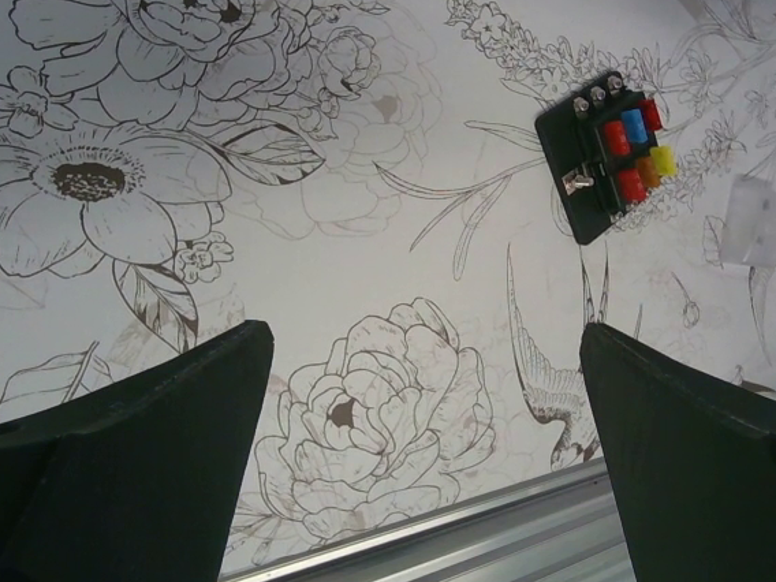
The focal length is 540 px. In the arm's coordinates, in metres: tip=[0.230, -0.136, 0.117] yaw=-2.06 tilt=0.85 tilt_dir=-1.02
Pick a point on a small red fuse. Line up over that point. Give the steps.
Small red fuse: at (631, 187)
Spot straight below the gripper: (294, 270)
Gap right in the image ≈ 0.192 m
Gap up in the image ≈ 0.037 m
Image right, in the arm's axes = (cos(yaw), sin(yaw)) = (cos(-2.06), sin(-2.06)) = (-0.470, -0.883)
Image up, in the arm's axes = (-sin(yaw), cos(yaw)) = (0.883, -0.470)
Move = gap right × image right + gap up × image up = 0.192 × (-0.470, -0.883) + 0.037 × (0.883, -0.470) = (-0.058, -0.187) m
New position = tip + move = (0.230, -0.136) + (-0.058, -0.187) = (0.172, -0.323) m
Distance to move = √((-0.058)² + (-0.187)²) = 0.196 m
Lined up already (within 0.02 m)? 0.196 ≥ 0.02, so no
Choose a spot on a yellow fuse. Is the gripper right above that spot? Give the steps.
Yellow fuse: at (663, 156)
Spot straight below the gripper: (294, 270)
Gap right in the image ≈ 0.215 m
Gap up in the image ≈ 0.056 m
Image right, in the arm's axes = (cos(yaw), sin(yaw)) = (cos(-2.06), sin(-2.06)) = (-0.470, -0.883)
Image up, in the arm's axes = (-sin(yaw), cos(yaw)) = (0.883, -0.470)
Move = gap right × image right + gap up × image up = 0.215 × (-0.470, -0.883) + 0.056 × (0.883, -0.470) = (-0.052, -0.216) m
New position = tip + move = (0.230, -0.136) + (-0.052, -0.216) = (0.178, -0.352) m
Distance to move = √((-0.052)² + (-0.216)²) = 0.222 m
Lined up (within 0.02 m)? 0.222 ≥ 0.02, so no
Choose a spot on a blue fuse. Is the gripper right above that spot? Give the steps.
Blue fuse: at (635, 129)
Spot straight below the gripper: (294, 270)
Gap right in the image ≈ 0.188 m
Gap up in the image ≈ 0.070 m
Image right, in the arm's axes = (cos(yaw), sin(yaw)) = (cos(-2.06), sin(-2.06)) = (-0.470, -0.883)
Image up, in the arm's axes = (-sin(yaw), cos(yaw)) = (0.883, -0.470)
Move = gap right × image right + gap up × image up = 0.188 × (-0.470, -0.883) + 0.070 × (0.883, -0.470) = (-0.027, -0.199) m
New position = tip + move = (0.230, -0.136) + (-0.027, -0.199) = (0.203, -0.335) m
Distance to move = √((-0.027)² + (-0.199)²) = 0.201 m
Lined up (within 0.02 m)? 0.201 ≥ 0.02, so no
